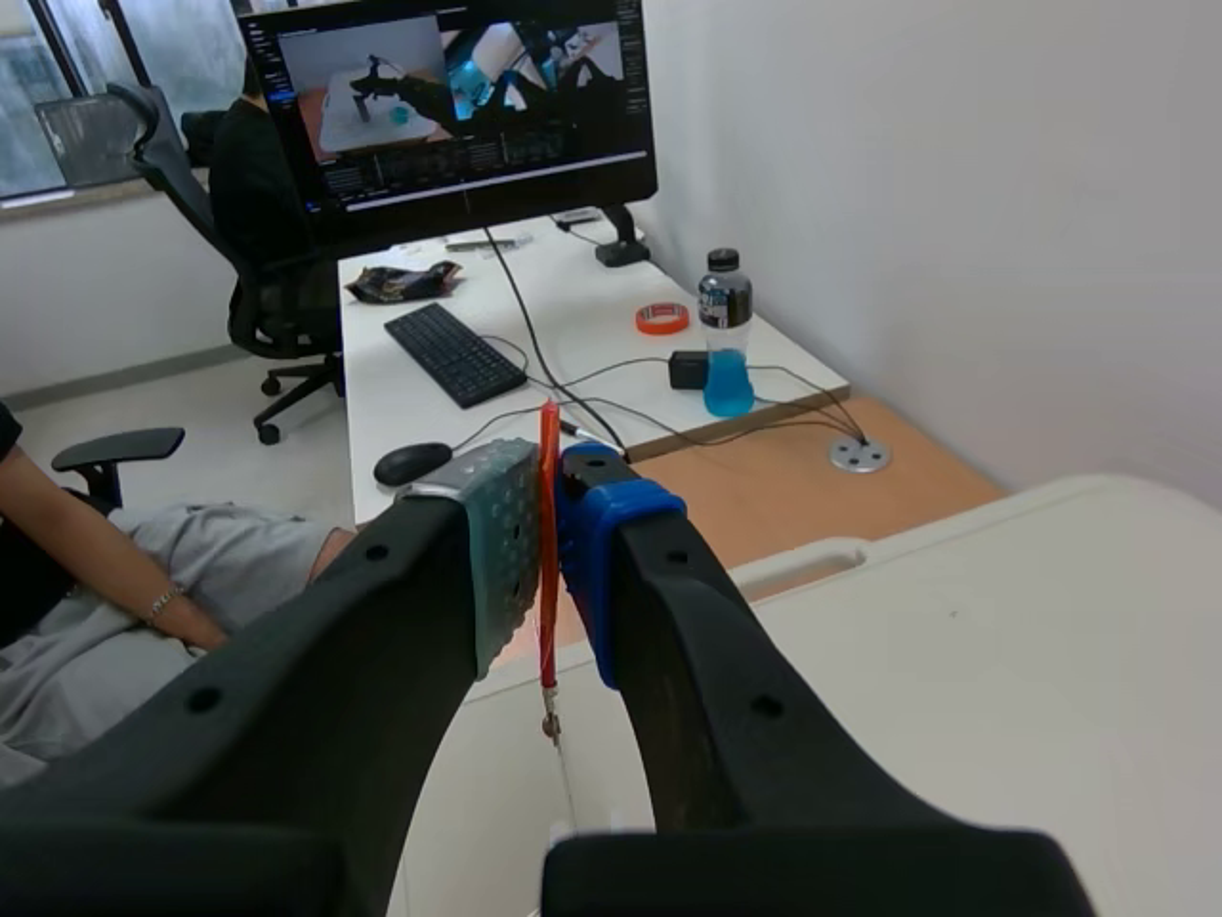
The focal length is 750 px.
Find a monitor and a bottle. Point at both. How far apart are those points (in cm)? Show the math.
Monitor: pixel (430, 119), depth ≈ 118.2 cm
Bottle: pixel (728, 310), depth ≈ 93.0 cm
Offset across the image ≈ 56.3 cm
Depth offset = 118.2 - 93.0 = 25.2 cm
Total distance = sqrt(offset across the image^2 + depth offset^2) = sqrt(56.3^2 + 25.2^2) = 61.7 cm
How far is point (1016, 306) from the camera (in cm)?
75.4
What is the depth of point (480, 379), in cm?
115.5
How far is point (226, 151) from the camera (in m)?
2.021
